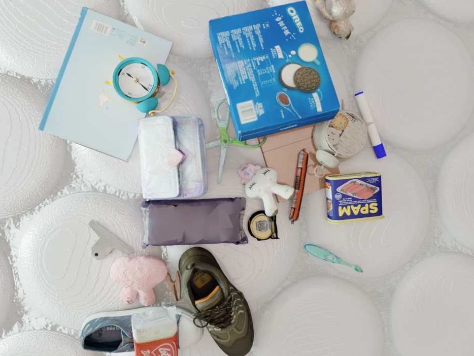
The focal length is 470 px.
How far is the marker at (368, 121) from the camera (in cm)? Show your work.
Edge pixels: (358, 92), (382, 157)
Real size parallel to the image plane: about 14.4 cm
Apparent size = sqrt((382 - 358)^2 + (157 - 92)^2) = 69 px
Depth = focal length * real size / apparent size = 470 * 14.4 / 69 = 98.1 cm
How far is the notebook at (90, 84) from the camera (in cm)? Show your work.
Edge pixels: (125, 23), (80, 145)
Real size parallel to the image plane: about 25.2 cm
Apparent size = sqrt((125 - 80)^2 + (145 - 23)^2) = 130 px
Depth = focal length * real size / apparent size = 470 * 25.2 / 130 = 91.1 cm
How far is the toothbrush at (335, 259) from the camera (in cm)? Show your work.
Edge pixels: (304, 246), (362, 271)
Real size parallel to the image plane: about 13.1 cm
Apparent size = sqrt((362 - 304)^2 + (271 - 246)^2) = 63 px
Depth = focal length * real size / apparent size = 470 * 13.1 / 63 = 97.7 cm
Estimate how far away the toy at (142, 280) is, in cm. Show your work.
Edge pixels: (109, 273), (167, 273)
Real size parallel to the image plane: about 11.3 cm
Apparent size = 167 - 109 = 58 px
Depth = focal length * real size / apparent size = 470 * 11.3 / 58 = 91.6 cm
